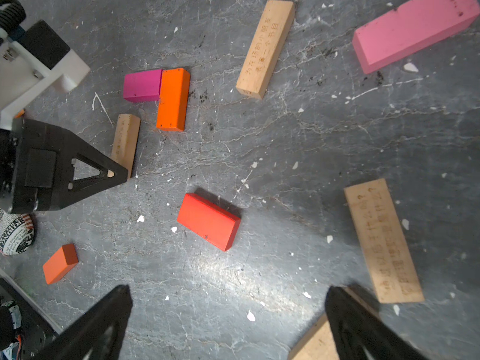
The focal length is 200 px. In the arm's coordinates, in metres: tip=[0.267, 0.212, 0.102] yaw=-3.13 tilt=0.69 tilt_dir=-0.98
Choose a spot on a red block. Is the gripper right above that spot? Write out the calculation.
Red block: at (208, 221)
Where the gripper would land: (275, 251)
Gap right in the picture ≈ -0.061 m
Gap up in the picture ≈ 0.023 m
Picture right, in the arm's axes = (cos(yaw), sin(yaw)) = (cos(-3.13), sin(-3.13)) = (-1.000, -0.012)
Picture up, in the arm's axes = (-sin(yaw), cos(yaw)) = (0.012, -1.000)
Move = gap right × picture right + gap up × picture up = -0.061 × (-1.000, -0.012) + 0.023 × (0.012, -1.000) = (0.061, -0.022) m
Goal = tip + move = (0.267, 0.212) + (0.061, -0.022) = (0.328, 0.190) m
Distance to move = √(0.061² + (-0.022)²) = 0.065 m
Lined up (within 0.02 m)? 0.065 ≥ 0.02, so no
